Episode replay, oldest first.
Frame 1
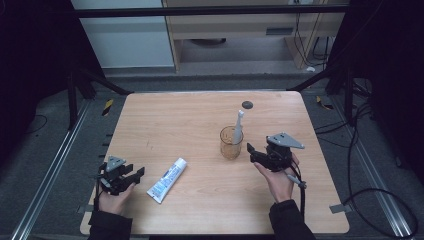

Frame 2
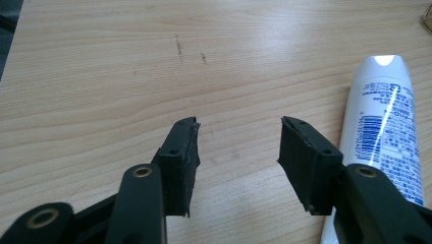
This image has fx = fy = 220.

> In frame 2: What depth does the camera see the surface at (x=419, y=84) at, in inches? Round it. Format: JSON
{"result_in": 8}
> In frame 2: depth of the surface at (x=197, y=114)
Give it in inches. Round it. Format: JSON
{"result_in": 7}
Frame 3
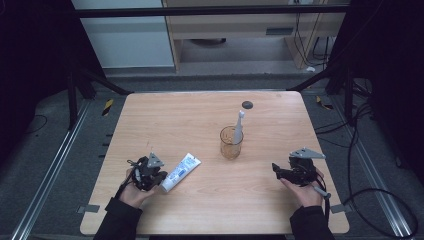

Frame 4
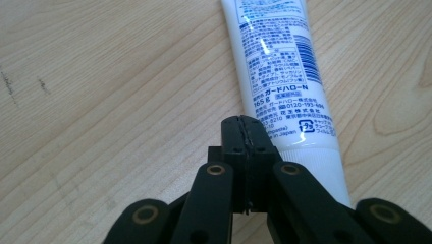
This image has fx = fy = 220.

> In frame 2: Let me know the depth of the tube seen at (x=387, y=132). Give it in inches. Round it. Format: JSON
{"result_in": 5}
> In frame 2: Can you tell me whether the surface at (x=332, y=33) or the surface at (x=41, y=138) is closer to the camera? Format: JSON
{"result": "surface at (x=41, y=138)"}
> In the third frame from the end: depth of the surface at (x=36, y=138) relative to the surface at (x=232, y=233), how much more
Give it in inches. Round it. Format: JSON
{"result_in": 1}
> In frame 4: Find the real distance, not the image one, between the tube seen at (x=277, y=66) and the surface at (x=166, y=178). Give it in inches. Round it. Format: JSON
{"result_in": 3}
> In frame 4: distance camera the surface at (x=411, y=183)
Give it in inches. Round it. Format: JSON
{"result_in": 5}
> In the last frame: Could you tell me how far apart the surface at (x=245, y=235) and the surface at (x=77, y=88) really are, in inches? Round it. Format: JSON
{"result_in": 6}
